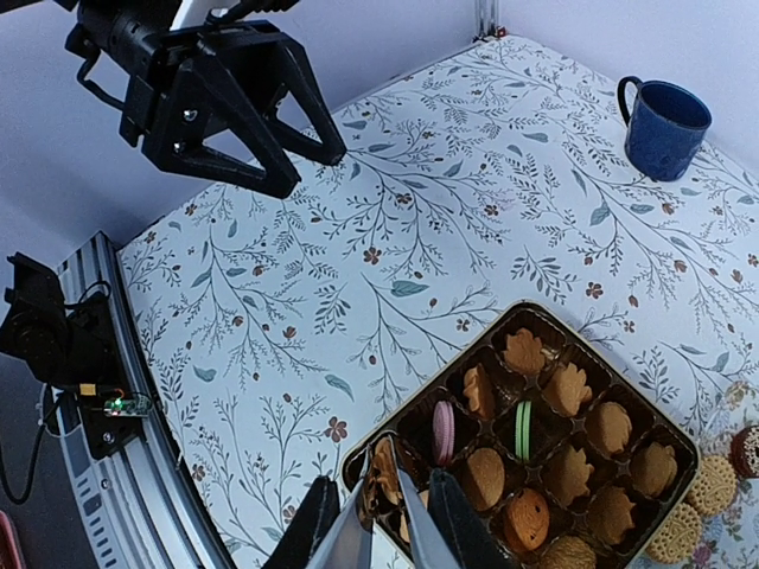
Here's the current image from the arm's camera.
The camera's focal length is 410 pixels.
> In a straight line, is the floral cloth at 293,317 more than 11 centimeters from where the gripper's fingertips are? Return a boolean.
True
> Is the floral cloth at 293,317 on the right-hand or left-hand side of the round golden cookie at 673,544 in this picture?
left
> Camera-relative depth: does the round golden cookie at 673,544 move closer or farther to get to the floral cloth at 293,317?
farther
